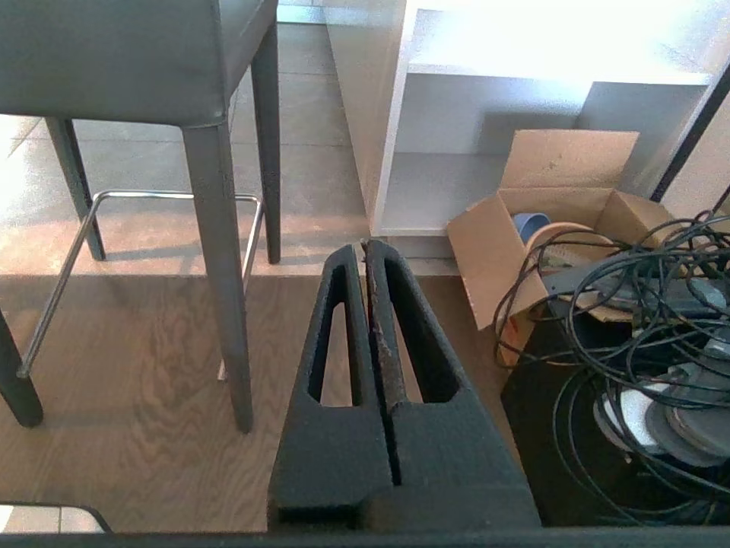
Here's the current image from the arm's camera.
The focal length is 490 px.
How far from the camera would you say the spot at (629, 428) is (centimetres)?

52.2 cm

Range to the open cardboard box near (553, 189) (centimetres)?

95.6 cm

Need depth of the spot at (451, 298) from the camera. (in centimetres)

104.1 cm

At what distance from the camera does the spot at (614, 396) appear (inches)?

21.5 in

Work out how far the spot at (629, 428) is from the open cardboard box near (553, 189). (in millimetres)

546 mm

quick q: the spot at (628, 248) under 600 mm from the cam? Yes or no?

no

